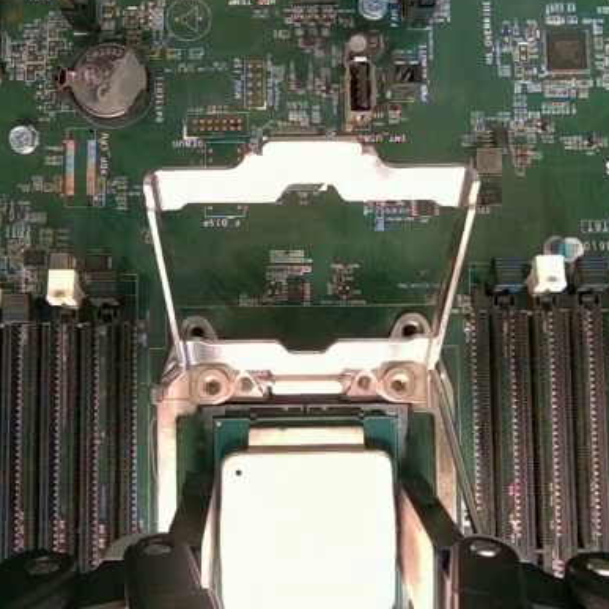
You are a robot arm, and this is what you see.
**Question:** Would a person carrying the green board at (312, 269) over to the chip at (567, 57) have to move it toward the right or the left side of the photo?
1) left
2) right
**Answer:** 2

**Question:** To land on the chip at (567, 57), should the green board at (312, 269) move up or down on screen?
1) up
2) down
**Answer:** 1

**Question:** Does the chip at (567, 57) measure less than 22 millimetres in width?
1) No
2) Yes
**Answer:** 2

